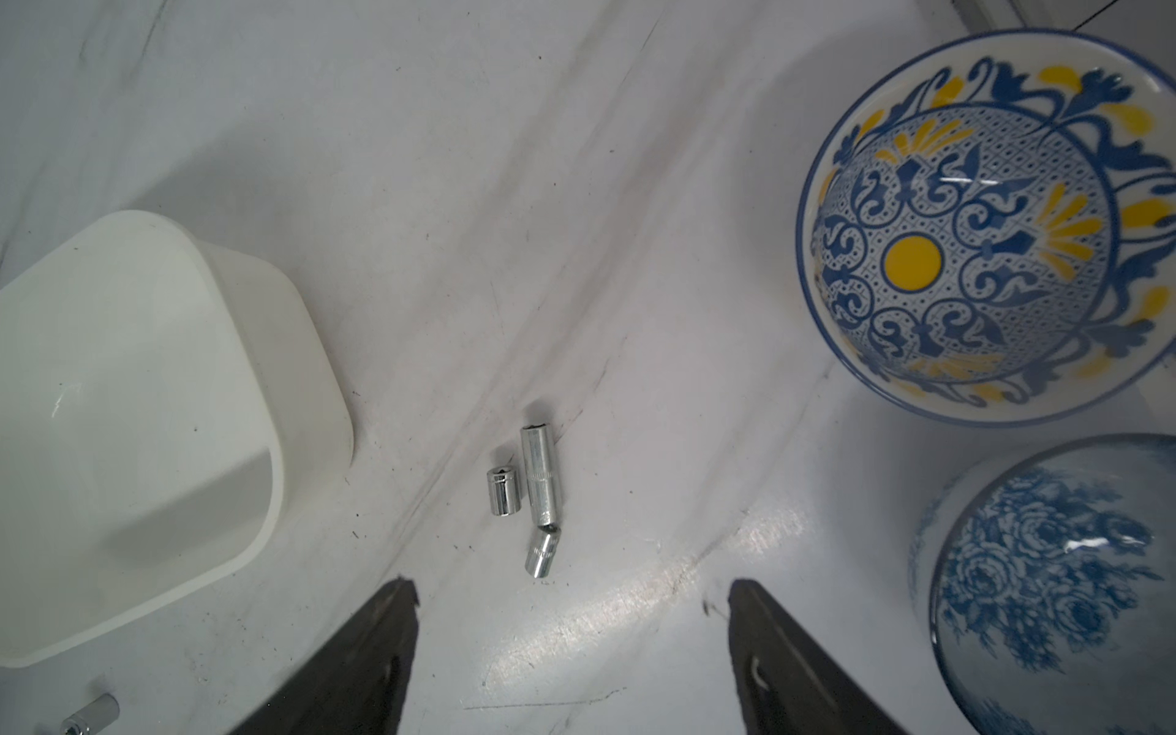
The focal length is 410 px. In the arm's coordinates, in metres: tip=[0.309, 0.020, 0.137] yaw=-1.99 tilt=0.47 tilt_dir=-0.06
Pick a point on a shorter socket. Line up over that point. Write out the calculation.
Shorter socket: pixel (500, 478)
Where the gripper would land: (616, 464)
Offset right in the image ≈ -0.063 m
Offset up in the image ≈ -0.009 m
Image right, in the arm's axes = (cos(yaw), sin(yaw)) = (cos(-1.99), sin(-1.99)) = (-0.407, -0.913)
Image up, in the arm's axes = (-sin(yaw), cos(yaw)) = (0.913, -0.407)
Move = offset right · image right + offset up · image up = -0.063 · (-0.407, -0.913) + (-0.009) · (0.913, -0.407) = (0.017, 0.061) m
Target = tip + move = (0.309, 0.020) + (0.017, 0.061) = (0.326, 0.081) m
Distance to move = √(0.017² + 0.061²) = 0.063 m
Lined up to begin with (within 0.02 m)? 0.063 ≥ 0.02, so no
